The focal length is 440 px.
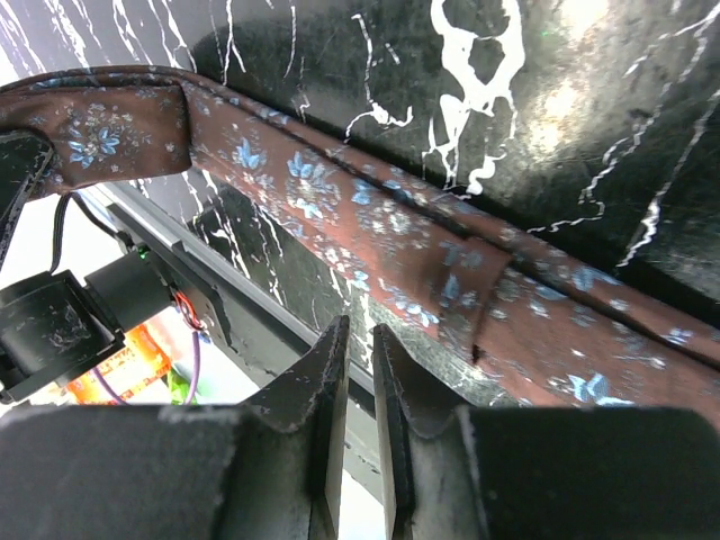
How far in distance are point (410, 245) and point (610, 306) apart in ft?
0.188

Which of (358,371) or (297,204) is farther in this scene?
(358,371)

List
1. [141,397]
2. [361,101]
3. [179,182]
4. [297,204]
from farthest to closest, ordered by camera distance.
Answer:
[141,397]
[179,182]
[297,204]
[361,101]

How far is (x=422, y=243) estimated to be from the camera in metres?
0.133

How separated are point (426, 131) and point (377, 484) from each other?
0.275m

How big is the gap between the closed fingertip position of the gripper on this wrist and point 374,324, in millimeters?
61

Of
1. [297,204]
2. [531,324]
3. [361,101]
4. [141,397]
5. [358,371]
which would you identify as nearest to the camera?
[531,324]

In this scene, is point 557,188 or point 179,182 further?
point 179,182

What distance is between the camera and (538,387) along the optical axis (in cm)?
11.9

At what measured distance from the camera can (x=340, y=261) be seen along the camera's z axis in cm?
17.3

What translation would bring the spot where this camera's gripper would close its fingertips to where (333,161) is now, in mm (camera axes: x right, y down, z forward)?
(-9, -59, 3)

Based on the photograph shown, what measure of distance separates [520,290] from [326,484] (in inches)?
2.71

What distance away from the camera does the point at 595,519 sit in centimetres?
3.0

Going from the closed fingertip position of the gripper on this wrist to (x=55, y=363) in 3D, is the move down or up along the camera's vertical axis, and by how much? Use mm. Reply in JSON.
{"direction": "down", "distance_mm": 49}

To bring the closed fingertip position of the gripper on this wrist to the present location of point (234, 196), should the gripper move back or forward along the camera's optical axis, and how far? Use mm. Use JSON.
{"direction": "forward", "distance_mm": 94}

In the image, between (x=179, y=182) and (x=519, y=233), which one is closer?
(x=519, y=233)

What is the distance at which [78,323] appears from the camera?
0.349m

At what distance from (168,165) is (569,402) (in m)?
0.197

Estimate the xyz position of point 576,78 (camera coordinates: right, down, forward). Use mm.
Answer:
(45, -42, 93)

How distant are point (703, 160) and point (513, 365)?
6.5 cm

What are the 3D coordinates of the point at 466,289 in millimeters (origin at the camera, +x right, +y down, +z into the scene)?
(28, 4, 123)

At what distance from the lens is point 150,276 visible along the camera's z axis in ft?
1.312

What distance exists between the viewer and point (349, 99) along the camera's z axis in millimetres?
142

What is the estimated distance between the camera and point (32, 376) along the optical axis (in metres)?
0.327

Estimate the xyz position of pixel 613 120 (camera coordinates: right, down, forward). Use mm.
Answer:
(52, -32, 92)

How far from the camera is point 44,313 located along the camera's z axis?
334 millimetres

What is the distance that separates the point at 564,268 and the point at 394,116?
66mm
